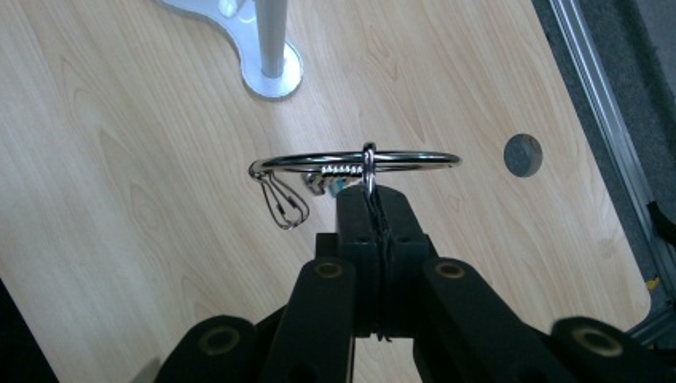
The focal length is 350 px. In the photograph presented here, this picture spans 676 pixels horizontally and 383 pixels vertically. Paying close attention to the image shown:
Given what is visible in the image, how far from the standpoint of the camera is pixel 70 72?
0.307 meters

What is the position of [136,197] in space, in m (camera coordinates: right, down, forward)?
(-0.185, 0.005, 0.317)

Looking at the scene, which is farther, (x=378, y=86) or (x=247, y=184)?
(x=378, y=86)

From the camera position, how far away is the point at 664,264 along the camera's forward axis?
114.4cm

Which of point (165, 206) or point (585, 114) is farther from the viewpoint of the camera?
point (585, 114)

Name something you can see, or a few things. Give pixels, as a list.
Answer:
- metal key ring (359,160)

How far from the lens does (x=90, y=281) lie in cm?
31.0

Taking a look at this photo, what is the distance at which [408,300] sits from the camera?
0.266 ft

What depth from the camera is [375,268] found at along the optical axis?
0.081 metres

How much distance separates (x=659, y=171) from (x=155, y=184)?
4.986ft

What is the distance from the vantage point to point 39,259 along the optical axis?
303 mm

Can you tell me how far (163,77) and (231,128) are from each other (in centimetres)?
7.7

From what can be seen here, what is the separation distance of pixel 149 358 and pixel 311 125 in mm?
268

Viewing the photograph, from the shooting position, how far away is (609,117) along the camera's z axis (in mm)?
1115

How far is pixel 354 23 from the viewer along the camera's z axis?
1.158 ft

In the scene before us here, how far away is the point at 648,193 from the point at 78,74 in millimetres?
1522

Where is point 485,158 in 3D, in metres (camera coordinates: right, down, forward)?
(0.163, -0.036, 0.380)

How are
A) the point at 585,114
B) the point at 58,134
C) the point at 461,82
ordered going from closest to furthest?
the point at 58,134
the point at 461,82
the point at 585,114
